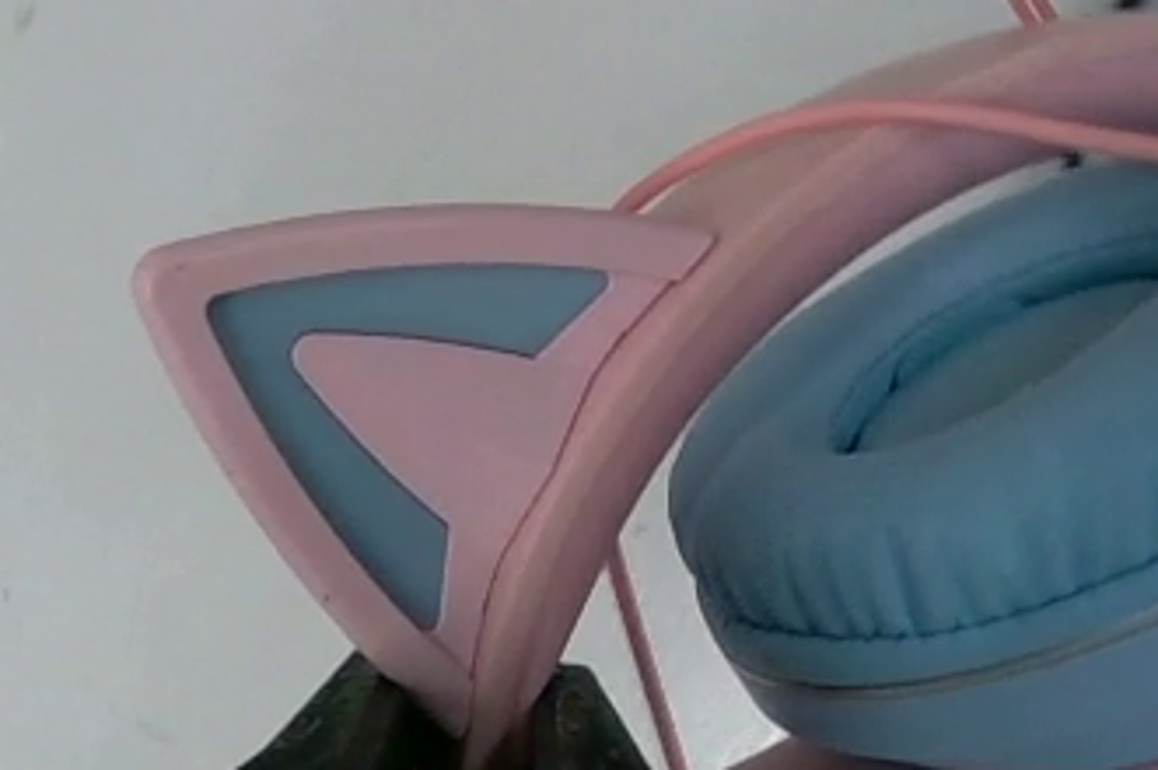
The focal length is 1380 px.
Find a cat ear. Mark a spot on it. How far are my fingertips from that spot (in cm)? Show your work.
Where the fingertips would meet: at (472, 684), depth ≈ 14.9 cm
Cat ear: at (383, 369), depth ≈ 13.1 cm
Ahead = object depth - fingertip depth = 13.1 - 14.9 = -1.8 cm
Right of the fingertips ≈ -0.8 cm
Down from the fingertips ≈ -3.2 cm
Total distance = sqrt(ahead^2 + right^2 + down^2) = sqrt((-1.8)^2 + (-0.8)^2 + (-3.2)^2) = 3.8 cm
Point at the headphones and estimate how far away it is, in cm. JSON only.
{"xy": [1138, 537], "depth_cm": 13.5}
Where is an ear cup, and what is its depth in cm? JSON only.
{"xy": [1100, 474], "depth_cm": 13.6}
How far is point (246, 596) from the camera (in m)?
0.461
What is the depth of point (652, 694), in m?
0.408
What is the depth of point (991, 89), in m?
0.147
